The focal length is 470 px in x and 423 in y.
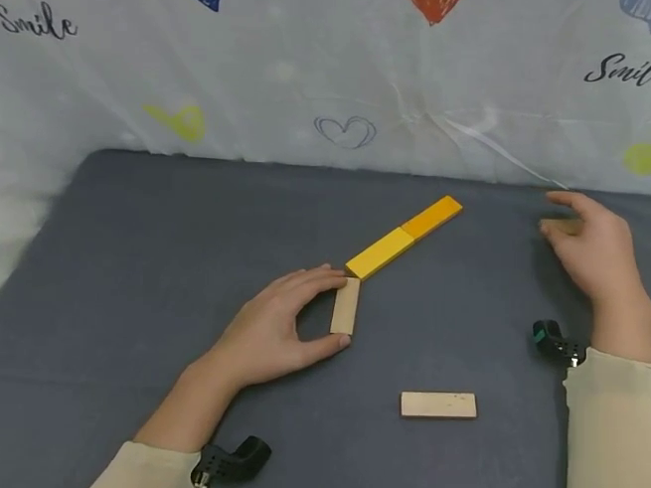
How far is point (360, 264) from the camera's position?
571 mm

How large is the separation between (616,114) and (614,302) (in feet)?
0.76

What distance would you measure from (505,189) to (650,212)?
19.4 cm

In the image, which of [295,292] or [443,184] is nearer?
[295,292]

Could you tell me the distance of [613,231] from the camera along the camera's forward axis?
0.46m

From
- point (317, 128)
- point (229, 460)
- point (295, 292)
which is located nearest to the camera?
point (229, 460)

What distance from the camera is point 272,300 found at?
1.650ft

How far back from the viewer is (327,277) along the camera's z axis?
539mm

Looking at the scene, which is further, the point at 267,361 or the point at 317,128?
the point at 317,128

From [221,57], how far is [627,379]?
1.726 feet

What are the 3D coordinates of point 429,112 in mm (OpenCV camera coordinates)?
(118, -165, 514)

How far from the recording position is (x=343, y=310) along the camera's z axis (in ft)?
1.78

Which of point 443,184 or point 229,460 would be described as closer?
point 229,460

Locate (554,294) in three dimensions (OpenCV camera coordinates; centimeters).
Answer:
(27.4, 6.8, 54.2)

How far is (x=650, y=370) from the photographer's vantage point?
39.5 cm

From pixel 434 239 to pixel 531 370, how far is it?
0.20 meters

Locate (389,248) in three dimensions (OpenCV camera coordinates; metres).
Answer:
(0.079, 0.006, 0.577)

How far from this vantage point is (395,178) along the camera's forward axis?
65.1cm

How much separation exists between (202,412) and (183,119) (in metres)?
0.37

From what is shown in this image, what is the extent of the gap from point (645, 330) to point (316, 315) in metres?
0.33

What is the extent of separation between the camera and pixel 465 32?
0.43 metres

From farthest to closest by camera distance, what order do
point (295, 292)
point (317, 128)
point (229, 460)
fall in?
point (317, 128) > point (295, 292) > point (229, 460)

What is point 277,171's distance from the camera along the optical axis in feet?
2.24
